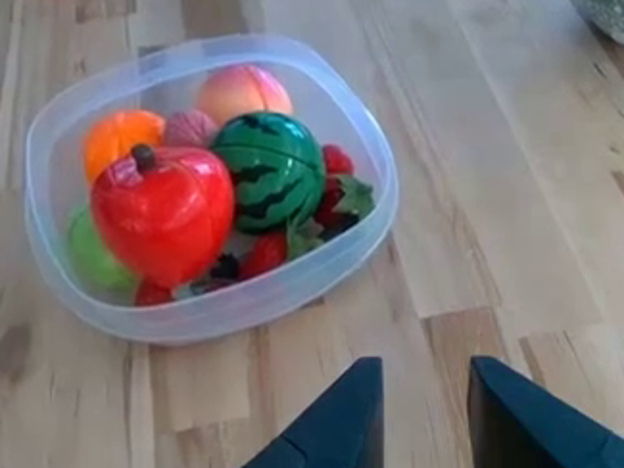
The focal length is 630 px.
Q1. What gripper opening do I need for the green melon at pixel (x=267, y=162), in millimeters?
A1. Around 43 millimeters

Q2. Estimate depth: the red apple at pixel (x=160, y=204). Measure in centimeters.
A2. Around 25 centimeters

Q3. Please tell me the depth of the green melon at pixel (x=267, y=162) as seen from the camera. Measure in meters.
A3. Around 0.28 meters

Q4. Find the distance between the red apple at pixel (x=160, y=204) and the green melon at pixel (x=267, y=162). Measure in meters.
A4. Around 0.06 meters

